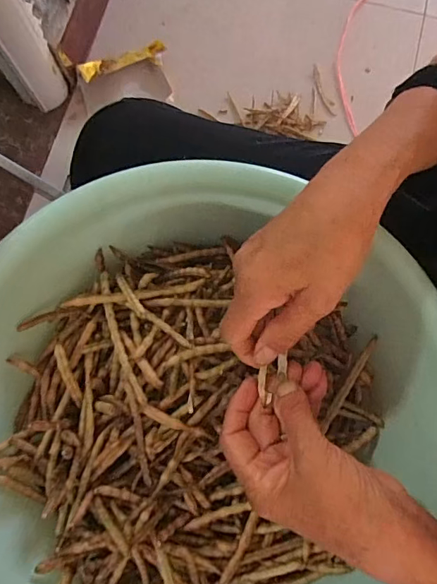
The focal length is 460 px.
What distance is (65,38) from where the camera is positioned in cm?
80.5

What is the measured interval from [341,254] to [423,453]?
0.564ft

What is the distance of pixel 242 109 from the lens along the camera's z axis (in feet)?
2.711

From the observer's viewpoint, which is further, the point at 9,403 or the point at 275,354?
the point at 9,403

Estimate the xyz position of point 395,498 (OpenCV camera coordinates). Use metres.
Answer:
(0.098, 0.111, 0.261)

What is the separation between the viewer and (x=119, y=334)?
333mm

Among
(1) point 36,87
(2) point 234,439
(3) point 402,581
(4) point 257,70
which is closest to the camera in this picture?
(3) point 402,581

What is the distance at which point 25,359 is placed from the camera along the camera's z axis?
1.134 feet

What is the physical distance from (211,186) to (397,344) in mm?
182

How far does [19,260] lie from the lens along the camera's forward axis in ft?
1.001

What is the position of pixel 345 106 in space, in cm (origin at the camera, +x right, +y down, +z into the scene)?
(24.3, -35.5, 83.4)

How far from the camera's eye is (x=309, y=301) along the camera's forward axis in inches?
9.98

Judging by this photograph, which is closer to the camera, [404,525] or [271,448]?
[404,525]

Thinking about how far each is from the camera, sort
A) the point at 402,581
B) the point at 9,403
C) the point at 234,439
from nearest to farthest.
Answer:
1. the point at 402,581
2. the point at 234,439
3. the point at 9,403

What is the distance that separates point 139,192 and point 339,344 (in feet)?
0.656

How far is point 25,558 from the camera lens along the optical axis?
31.3cm

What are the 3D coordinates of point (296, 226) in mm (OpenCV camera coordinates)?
(43, -37, 249)

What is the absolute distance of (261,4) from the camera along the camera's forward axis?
88.1cm

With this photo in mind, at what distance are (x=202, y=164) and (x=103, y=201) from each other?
2.82 inches

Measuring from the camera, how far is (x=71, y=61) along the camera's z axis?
0.840m

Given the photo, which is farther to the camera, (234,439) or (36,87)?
(36,87)

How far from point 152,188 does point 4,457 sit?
7.96 inches

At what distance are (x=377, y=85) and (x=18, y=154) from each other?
686 millimetres
